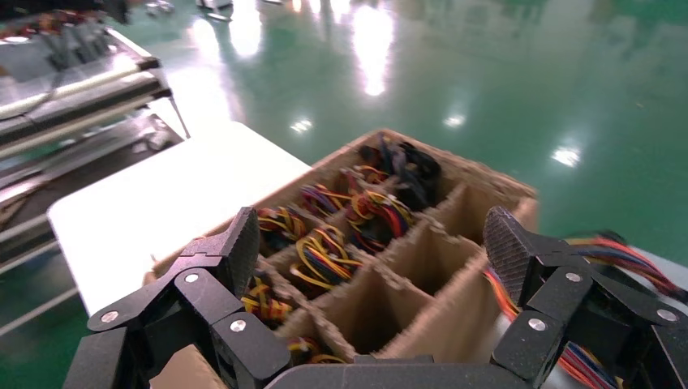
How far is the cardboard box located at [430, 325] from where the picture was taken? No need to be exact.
That's 313 millimetres.

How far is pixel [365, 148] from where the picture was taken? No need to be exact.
That's 534 millimetres.

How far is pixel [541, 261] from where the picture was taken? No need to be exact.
That's 108 millimetres.

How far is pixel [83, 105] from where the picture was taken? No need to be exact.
That's 1125 millimetres.

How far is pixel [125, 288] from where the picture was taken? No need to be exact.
That's 696 millimetres.

